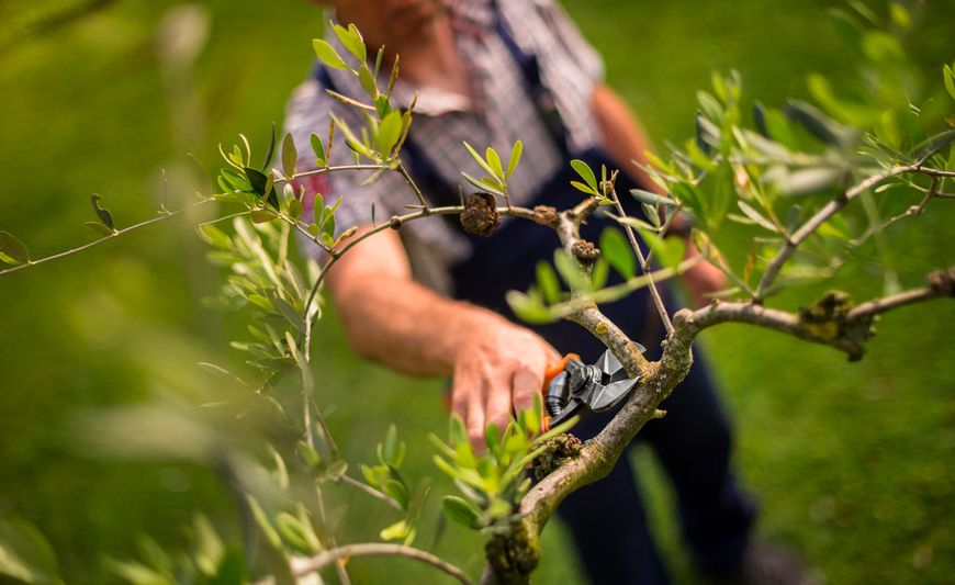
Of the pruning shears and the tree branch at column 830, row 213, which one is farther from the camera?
The pruning shears.
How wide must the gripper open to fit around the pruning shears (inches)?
2.1 inches.
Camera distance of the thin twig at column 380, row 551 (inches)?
30.7 inches.
